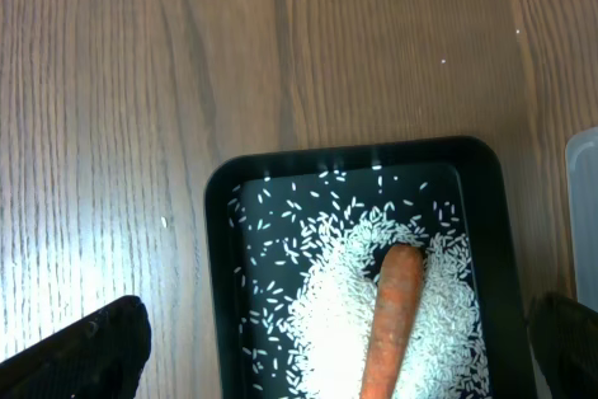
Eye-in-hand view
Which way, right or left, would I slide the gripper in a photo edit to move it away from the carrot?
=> left
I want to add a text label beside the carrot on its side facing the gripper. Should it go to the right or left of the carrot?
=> left
